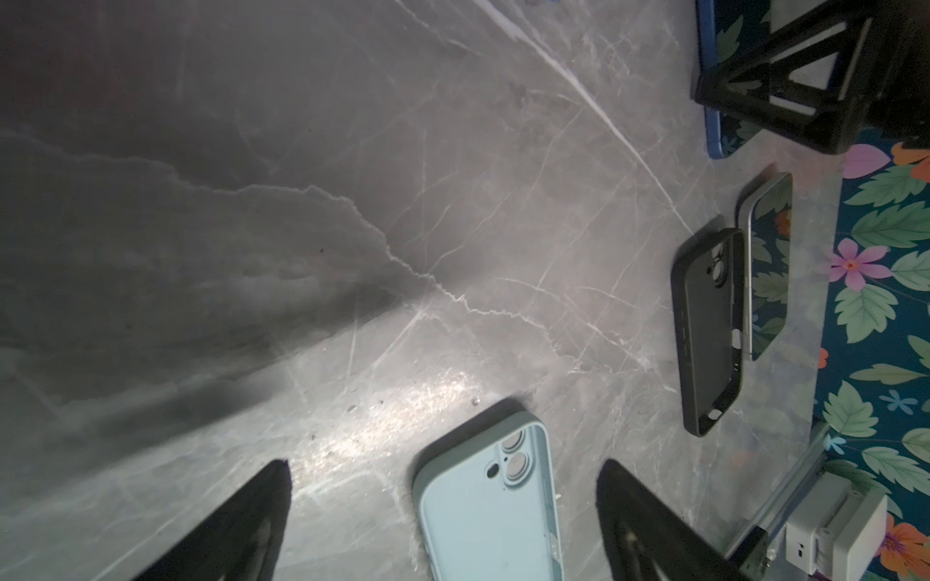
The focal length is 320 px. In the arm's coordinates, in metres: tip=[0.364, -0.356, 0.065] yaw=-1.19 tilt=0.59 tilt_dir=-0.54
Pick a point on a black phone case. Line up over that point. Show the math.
Black phone case: at (705, 299)
Where the gripper would land: (387, 409)
Error right in the picture ~ 0.238 m
Error up in the picture ~ 0.031 m
Picture right, in the arm's axes = (cos(yaw), sin(yaw)) = (cos(-1.19), sin(-1.19)) = (0.372, -0.928)
Picture up, in the arm's axes = (-sin(yaw), cos(yaw)) = (0.928, 0.372)
Move = error right * picture right + error up * picture up = 0.238 * (0.372, -0.928) + 0.031 * (0.928, 0.372) = (0.117, -0.209) m
New position = tip + move = (0.364, -0.356) + (0.117, -0.209) = (0.481, -0.565) m
Length of the move = sqrt(0.117**2 + (-0.209)**2) = 0.240 m
Lined up before the move (within 0.02 m)? 0.240 >= 0.02, so no
